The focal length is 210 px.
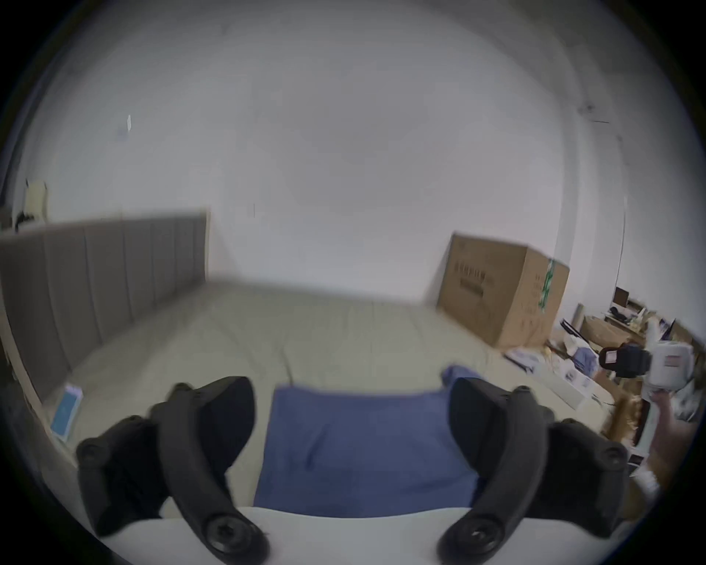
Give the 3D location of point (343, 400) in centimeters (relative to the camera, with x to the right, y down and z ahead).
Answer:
(-2.4, 28.4, 45.6)

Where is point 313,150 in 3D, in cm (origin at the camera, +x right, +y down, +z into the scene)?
(-22.1, -73.9, 100.2)

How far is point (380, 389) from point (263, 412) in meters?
0.306

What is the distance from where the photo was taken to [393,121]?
1.003 meters

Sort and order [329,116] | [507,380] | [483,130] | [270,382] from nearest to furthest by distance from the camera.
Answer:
[270,382] → [507,380] → [329,116] → [483,130]

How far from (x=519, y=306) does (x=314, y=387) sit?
3.020 feet

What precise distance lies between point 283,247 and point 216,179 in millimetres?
595

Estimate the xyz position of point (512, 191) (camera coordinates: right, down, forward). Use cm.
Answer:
(125.4, -72.5, 123.7)

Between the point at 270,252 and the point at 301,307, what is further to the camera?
the point at 270,252

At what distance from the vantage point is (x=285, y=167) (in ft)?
3.306

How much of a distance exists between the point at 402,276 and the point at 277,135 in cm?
113.6

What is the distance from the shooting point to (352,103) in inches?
36.93

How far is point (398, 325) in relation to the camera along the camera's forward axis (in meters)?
0.971

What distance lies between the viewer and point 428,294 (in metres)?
1.338

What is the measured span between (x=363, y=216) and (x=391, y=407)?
3.214 ft

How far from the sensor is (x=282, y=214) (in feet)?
3.539

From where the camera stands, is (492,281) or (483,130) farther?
(483,130)

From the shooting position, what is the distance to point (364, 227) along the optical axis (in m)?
1.166

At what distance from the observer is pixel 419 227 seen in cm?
121.2

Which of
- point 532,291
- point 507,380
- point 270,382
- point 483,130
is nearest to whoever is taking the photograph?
point 270,382

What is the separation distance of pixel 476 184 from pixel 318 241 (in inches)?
45.10

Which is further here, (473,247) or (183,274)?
(473,247)

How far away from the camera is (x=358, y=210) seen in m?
1.135
